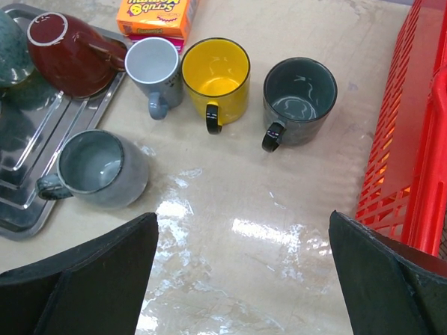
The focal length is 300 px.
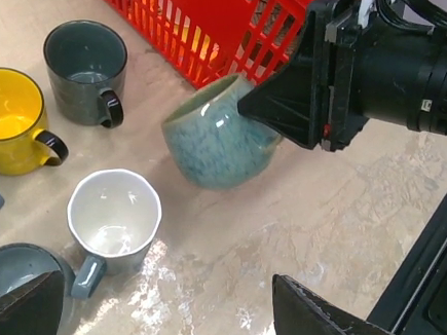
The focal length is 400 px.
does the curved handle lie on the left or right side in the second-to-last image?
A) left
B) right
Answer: A)
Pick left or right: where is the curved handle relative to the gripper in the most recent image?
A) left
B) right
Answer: A)
